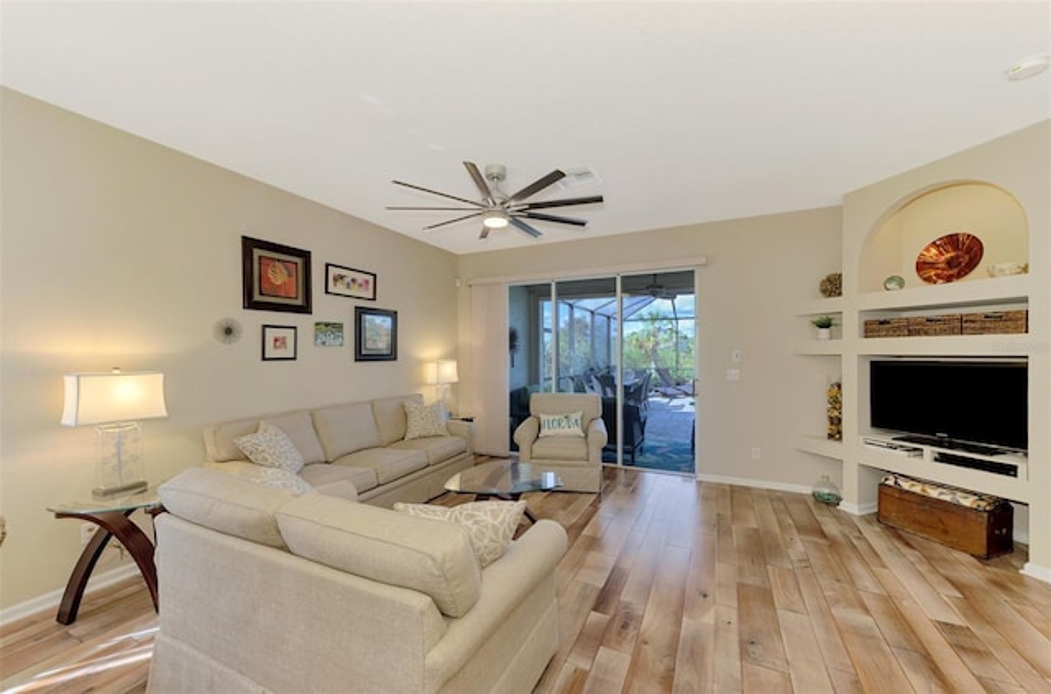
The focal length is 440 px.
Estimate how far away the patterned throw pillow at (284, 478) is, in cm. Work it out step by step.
Opposite edges: (246, 472), (313, 487)
True span: about 32.9 cm
Span in pixels = sqrt((313 - 246)^2 + (487 - 472)^2) = 69 px
Distance from the camera = focal length * true span / span in pixels = 440 * 32.9 / 69 = 209.8 cm
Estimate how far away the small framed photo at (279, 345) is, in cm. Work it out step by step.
Opposite edges: (261, 342), (297, 342)
True span: about 30.3 cm
Span in pixels = 297 - 261 = 36 px
Distance from the camera = focal length * true span / span in pixels = 440 * 30.3 / 36 = 370.3 cm
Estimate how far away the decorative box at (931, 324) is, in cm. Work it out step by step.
Opposite edges: (908, 326), (961, 324)
True span: about 38.9 cm
Span in pixels = sqrt((961 - 908)^2 + (326 - 324)^2) = 53 px
Distance from the camera = focal length * true span / span in pixels = 440 * 38.9 / 53 = 322.9 cm
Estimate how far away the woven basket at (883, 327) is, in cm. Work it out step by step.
Opposite edges: (863, 328), (909, 327)
True span: about 36.5 cm
Span in pixels = sqrt((909 - 863)^2 + (328 - 327)^2) = 46 px
Distance from the camera = focal length * true span / span in pixels = 440 * 36.5 / 46 = 349.1 cm
